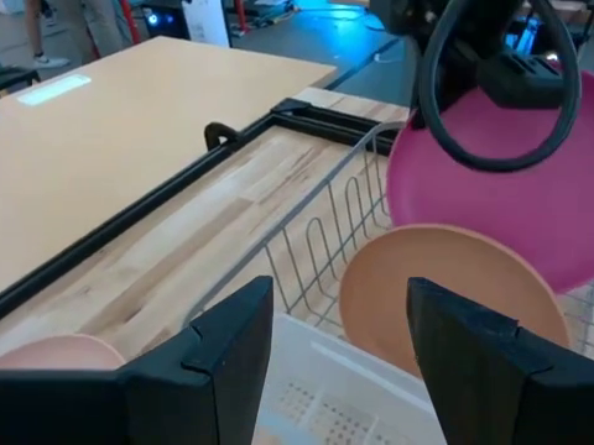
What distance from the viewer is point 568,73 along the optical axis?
0.233 metres

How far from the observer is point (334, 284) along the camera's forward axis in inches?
19.35

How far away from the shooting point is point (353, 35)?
3.535 m

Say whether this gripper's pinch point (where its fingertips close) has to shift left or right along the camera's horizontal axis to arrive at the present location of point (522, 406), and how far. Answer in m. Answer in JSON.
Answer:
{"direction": "right", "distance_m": 0.021}

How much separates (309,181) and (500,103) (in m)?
0.424

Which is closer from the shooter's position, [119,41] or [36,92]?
[36,92]

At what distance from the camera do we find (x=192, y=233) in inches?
23.05

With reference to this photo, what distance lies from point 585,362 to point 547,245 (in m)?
0.305

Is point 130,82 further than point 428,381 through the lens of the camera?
Yes

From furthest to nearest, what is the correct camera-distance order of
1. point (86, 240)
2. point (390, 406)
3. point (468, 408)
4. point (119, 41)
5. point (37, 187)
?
point (119, 41) > point (37, 187) > point (86, 240) > point (390, 406) > point (468, 408)

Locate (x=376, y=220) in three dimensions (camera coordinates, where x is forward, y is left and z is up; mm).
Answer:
(571, -114, 3)

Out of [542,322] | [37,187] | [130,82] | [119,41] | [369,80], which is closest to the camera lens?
[542,322]

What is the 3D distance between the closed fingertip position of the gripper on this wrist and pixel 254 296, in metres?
0.029

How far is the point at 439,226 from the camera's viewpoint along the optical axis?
11.89 inches

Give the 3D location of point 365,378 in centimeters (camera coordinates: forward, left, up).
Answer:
(39.1, -6.8, -15.4)

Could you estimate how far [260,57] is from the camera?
116.4cm

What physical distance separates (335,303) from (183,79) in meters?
0.854

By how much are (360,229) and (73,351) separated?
37.3 centimetres

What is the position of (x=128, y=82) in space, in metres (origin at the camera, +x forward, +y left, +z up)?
(1.098, 0.461, 0.384)

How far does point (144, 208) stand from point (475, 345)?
0.614 metres

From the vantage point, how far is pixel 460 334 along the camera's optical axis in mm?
75

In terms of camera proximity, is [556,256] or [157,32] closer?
[556,256]

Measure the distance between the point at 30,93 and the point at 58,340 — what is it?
0.970m

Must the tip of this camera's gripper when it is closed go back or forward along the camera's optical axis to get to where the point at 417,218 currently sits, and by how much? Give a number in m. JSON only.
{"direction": "forward", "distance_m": 0.253}

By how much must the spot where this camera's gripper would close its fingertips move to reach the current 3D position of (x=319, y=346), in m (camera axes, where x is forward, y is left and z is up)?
(0.310, -0.012, -0.111)

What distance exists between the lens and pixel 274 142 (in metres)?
0.755

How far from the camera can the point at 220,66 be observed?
1135 mm
